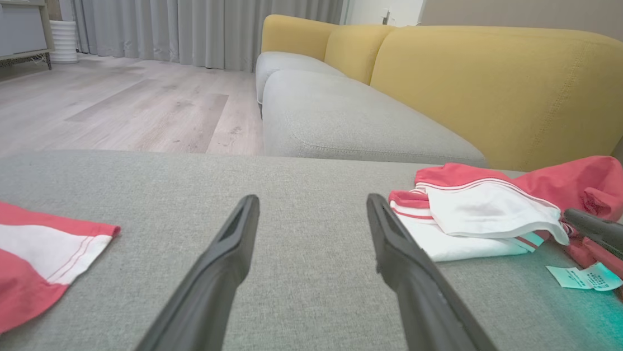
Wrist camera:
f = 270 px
Q1. the spot at <567, 54> vs the spot at <507, 75>, which is further away
A1. the spot at <507, 75>

Q2. the yellow backrest located at <501, 79> vs the spot at <98, 24>, which is further away
A2. the spot at <98, 24>

Q3. the spot at <532, 331> vs the spot at <10, 78>, which is further away
A3. the spot at <10, 78>

